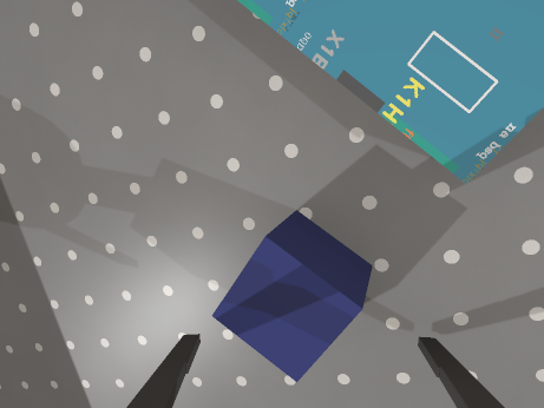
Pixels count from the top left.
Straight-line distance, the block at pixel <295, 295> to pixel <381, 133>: 6.9 cm.
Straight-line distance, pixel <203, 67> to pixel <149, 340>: 14.4 cm.
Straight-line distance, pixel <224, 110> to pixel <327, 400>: 14.4 cm.
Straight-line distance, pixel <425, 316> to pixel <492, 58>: 9.9 cm.
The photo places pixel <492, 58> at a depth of 11.0 cm.
